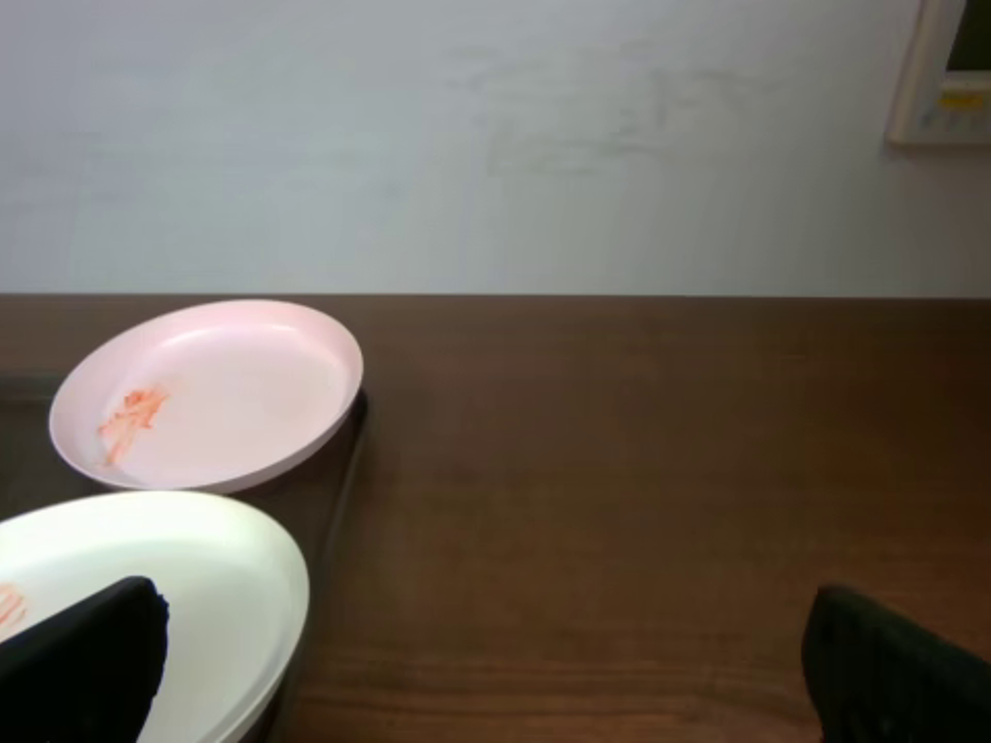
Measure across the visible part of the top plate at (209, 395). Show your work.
Physical size ≈ 18.4 cm
Opposite edges: (56, 397), (354, 397)
Size in the image = 354 − 56 = 298 px
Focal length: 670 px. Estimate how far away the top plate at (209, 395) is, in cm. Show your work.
Depth = focal length × physical size / size in the image = 670 × 18.4 / 298 = 41.4 cm
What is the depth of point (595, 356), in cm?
51.8
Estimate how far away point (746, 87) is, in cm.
50.9
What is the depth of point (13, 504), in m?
0.368
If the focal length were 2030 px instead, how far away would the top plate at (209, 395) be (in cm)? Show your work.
Depth = focal length × physical size / size in the image = 2030 × 18.4 / 298 = 125.3 cm
